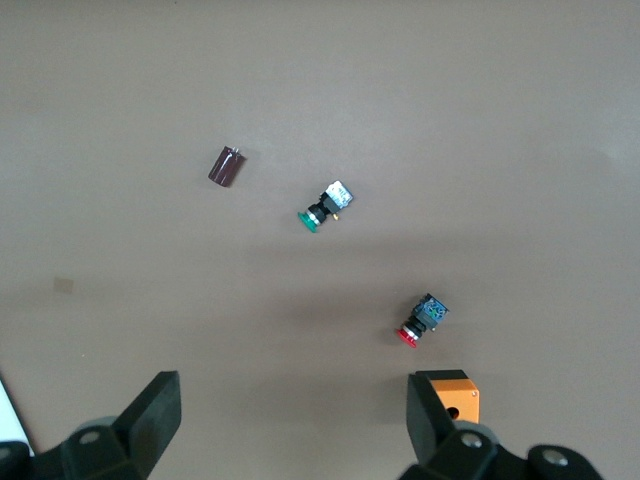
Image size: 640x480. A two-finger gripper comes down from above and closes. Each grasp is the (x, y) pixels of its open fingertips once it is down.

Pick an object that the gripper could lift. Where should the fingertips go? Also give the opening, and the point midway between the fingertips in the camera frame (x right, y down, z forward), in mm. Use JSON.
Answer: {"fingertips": [[413, 291], [452, 315]], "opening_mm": 72, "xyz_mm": [166, 93, 582]}

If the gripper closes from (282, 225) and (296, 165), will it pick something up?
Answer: No

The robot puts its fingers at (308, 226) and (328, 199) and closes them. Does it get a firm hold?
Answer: No

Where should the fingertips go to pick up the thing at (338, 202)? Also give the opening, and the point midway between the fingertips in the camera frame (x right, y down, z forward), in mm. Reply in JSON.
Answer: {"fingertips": [[312, 192], [340, 222]], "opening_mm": 60, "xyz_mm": [6, -49, 563]}

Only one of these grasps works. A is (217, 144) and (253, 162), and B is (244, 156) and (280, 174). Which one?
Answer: A

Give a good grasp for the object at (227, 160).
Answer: [[213, 158], [243, 176]]

